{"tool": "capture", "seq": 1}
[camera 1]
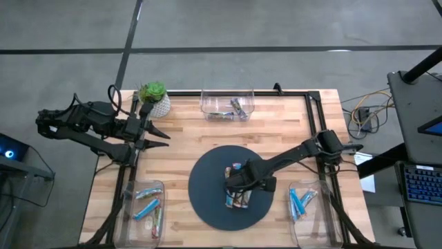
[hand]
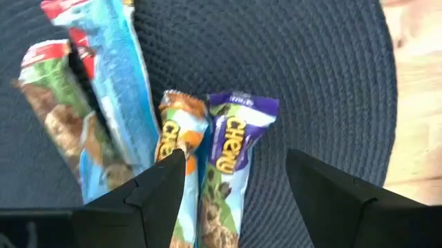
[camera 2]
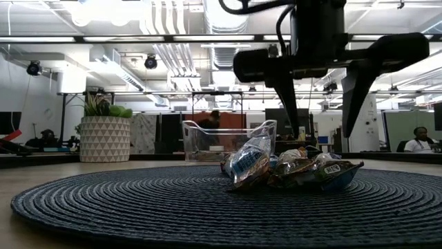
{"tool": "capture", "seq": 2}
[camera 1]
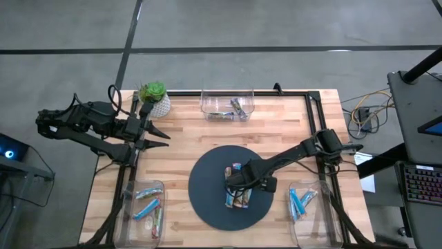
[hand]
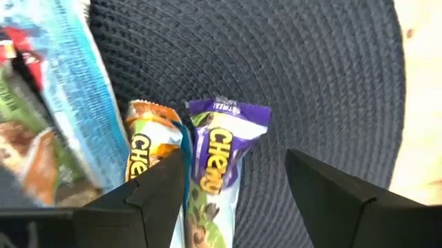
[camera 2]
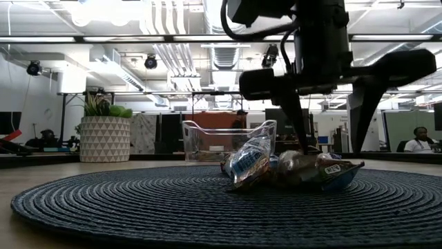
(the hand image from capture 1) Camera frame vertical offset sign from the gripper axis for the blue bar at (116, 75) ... Up
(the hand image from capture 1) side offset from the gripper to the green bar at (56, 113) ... Left by 0.10 m
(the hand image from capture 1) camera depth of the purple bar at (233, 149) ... 0.13 m
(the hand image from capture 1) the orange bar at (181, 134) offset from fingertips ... Left by 0.03 m; up by 0.01 m; forward by 0.01 m
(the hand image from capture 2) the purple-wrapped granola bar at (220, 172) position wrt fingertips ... Left by 0.01 m; down by 0.01 m; back by 0.00 m
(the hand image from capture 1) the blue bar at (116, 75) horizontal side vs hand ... Left
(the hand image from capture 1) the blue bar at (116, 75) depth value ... 0.12 m
